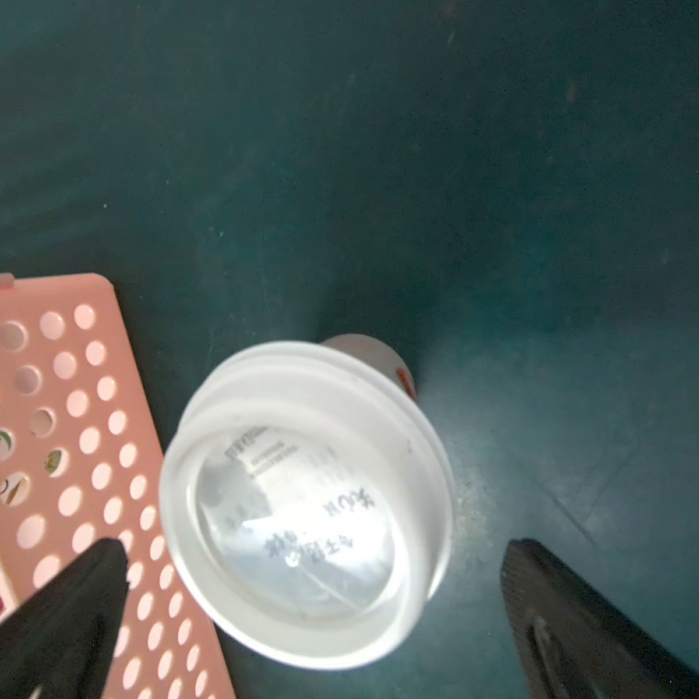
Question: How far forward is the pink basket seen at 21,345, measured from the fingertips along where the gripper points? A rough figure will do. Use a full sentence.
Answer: To be level with the pink basket seen at 21,345, the gripper must still advance 0.05 metres.

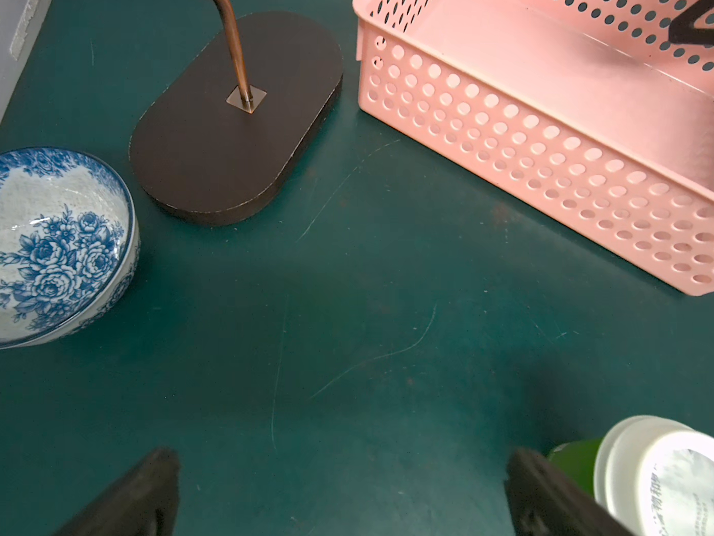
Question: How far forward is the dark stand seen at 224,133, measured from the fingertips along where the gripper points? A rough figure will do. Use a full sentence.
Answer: To be level with the dark stand seen at 224,133, the gripper must still advance 0.22 metres.

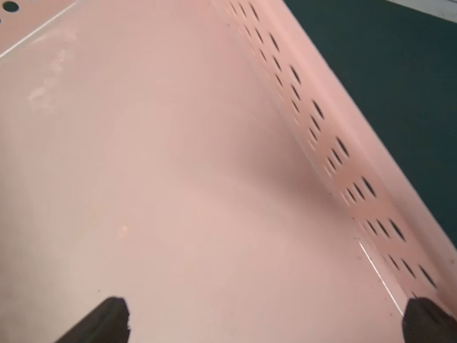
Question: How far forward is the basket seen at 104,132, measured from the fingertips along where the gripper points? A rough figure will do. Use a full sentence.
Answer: To be level with the basket seen at 104,132, the gripper must still advance 0.11 metres.

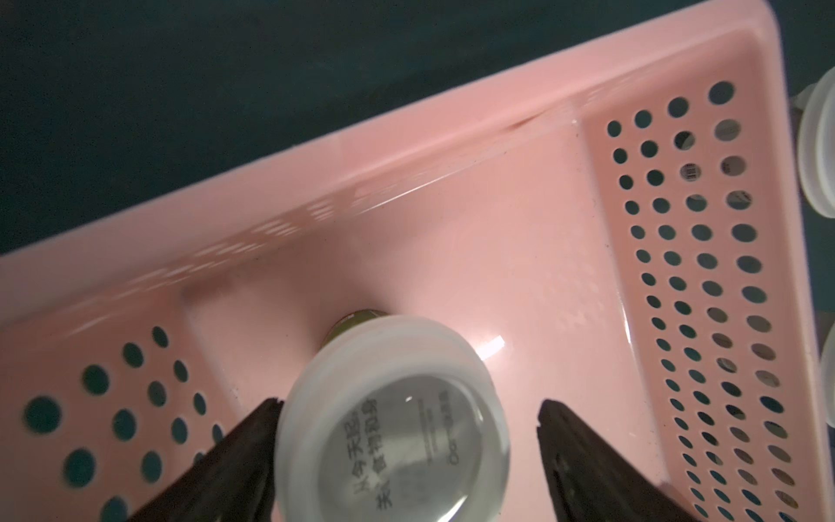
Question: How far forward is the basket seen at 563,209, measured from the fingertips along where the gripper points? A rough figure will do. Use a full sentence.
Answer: To be level with the basket seen at 563,209, the gripper must still advance 0.10 metres.

